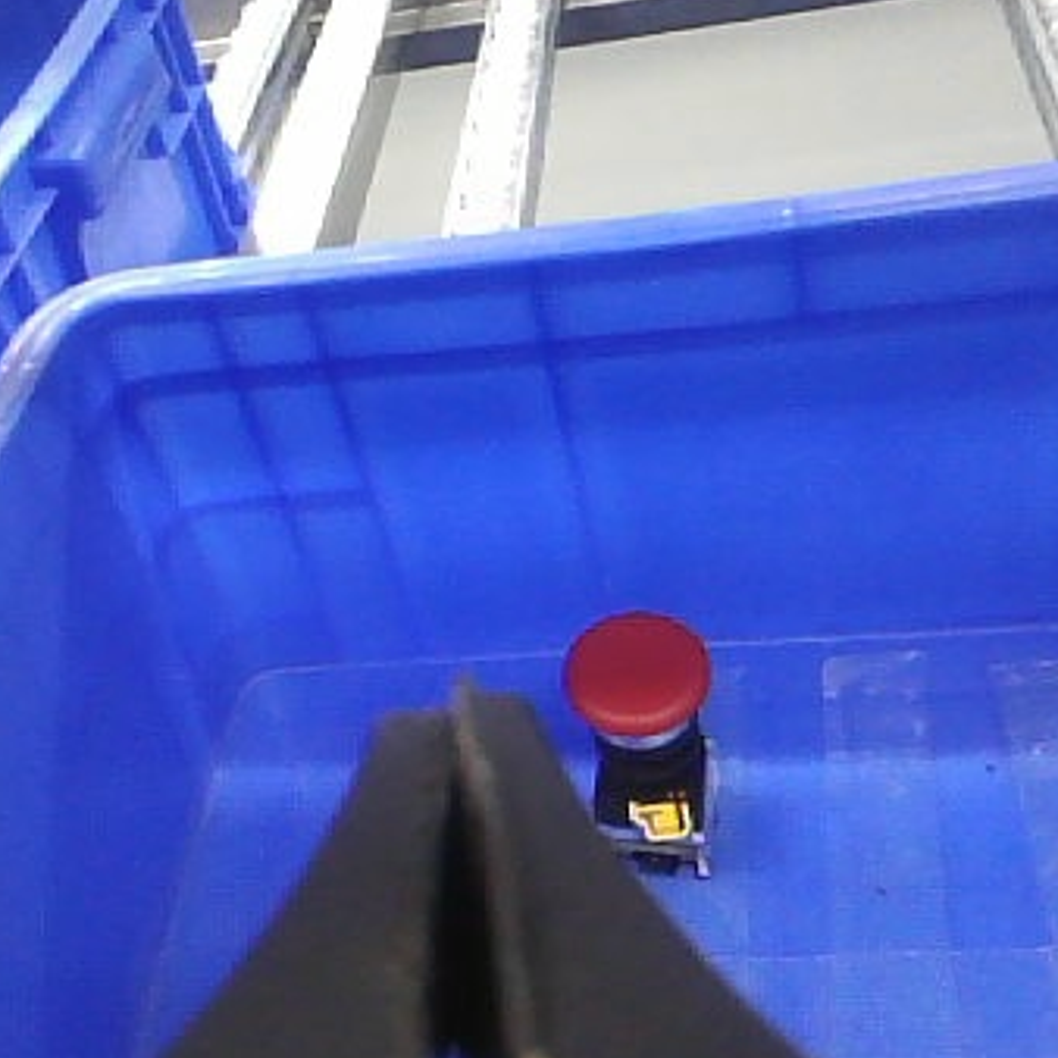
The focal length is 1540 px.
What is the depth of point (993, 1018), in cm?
39.4
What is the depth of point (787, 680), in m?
0.481
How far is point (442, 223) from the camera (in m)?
0.821
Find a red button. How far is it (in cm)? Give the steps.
Position in the image: (640, 671)
Edge pixels: (564, 672), (708, 672)
Size in the image = 708 - 564 = 144 px
Physical size ~ 3.7 cm
Depth = focal length * physical size / size in the image = 1540 * 3.7 / 144 = 39.6 cm
